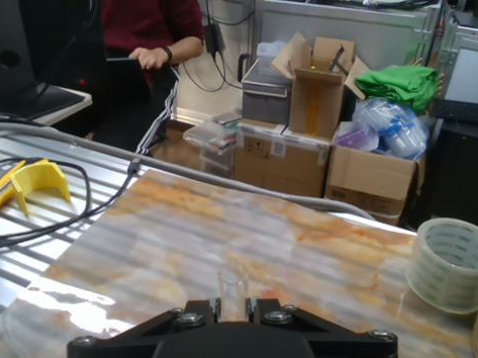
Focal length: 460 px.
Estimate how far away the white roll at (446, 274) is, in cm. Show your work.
Actual span ≈ 10.8 cm
Edges: (435, 305), (467, 223)
Span in the image = √((467 − 435)² + (305 − 223)²) = 88 px
Depth = focal length × actual span ÷ span in the image = 460 × 10.8 ÷ 88 = 56.5 cm
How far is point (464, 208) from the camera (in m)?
1.712
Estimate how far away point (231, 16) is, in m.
2.043
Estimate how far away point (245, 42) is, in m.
2.095
